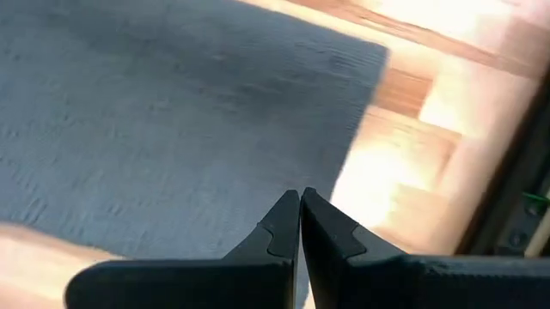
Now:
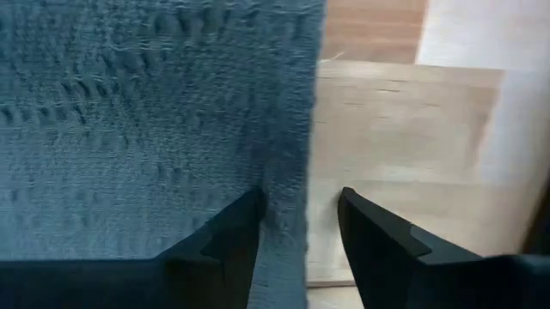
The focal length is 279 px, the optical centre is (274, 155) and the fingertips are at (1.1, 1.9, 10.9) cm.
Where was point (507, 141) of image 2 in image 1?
[459, 174]
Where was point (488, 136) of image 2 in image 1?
[449, 168]
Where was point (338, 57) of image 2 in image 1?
[379, 106]
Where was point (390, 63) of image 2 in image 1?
[405, 116]
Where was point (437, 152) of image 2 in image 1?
[421, 171]
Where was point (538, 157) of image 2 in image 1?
[475, 188]
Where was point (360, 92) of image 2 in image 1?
[386, 126]
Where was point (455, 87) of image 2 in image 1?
[435, 136]
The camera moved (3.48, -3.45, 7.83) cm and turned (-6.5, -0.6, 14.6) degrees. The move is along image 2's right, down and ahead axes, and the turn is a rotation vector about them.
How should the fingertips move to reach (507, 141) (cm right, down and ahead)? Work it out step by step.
In image 1: (459, 174)
Lens distortion: small
Corrected for the turn = (459, 174) rotated by (6.5, 0.6, -14.6) degrees = (460, 94)
Parallax in x = 460 - 507 = -47 px
Pixels from centre = 460 - 274 = 186 px
Depth = (focal length * move right - pixels from centre * move ahead) / parallax = (279 * 3.48 - 186 * 7.83) / (-47) = (970.92 - 1456.38) / (-47) = -485.46 / (-47) = 10.3 cm
Right of the camera = (x - centre x) * depth / focal length = (507 - 274) * 10.3 / 279 = 8.6 cm
Down from the camera = (y - centre y) * depth / focal length = (141 - 155) * 10.3 / 279 = -0.5 cm
From the fingertips = (right, down, depth) - fingertips = (8.6, -0.5, 10.3) - (1.1, 1.9, 10.9) = (7.5, -2.4, -0.6) cm
Between the fingers? no
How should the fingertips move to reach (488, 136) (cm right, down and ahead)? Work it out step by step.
In image 1: (449, 168)
Lens distortion: small
Corrected for the turn = (449, 168) rotated by (6.5, 0.6, -14.6) degrees = (448, 91)
Parallax in y = 91 - 136 = -45 px
Pixels from centre = 91 - 155 = -64 px
Depth = (focal length * move down - pixels from centre * move ahead) / parallax = (279 * (-3.45) - (-64) * 7.83) / (-45) = (-962.55 - (-501.12)) / (-45) = -461.43 / (-45) = 10.3 cm
Right of the camera = (x - centre x) * depth / focal length = (488 - 274) * 10.3 / 279 = 7.9 cm
Down from the camera = (y - centre y) * depth / focal length = (136 - 155) * 10.3 / 279 = -0.7 cm
From the fingertips = (right, down, depth) - fingertips = (7.9, -0.7, 10.3) - (1.1, 1.9, 10.9) = (6.8, -2.6, -0.6) cm
Between the fingers? no
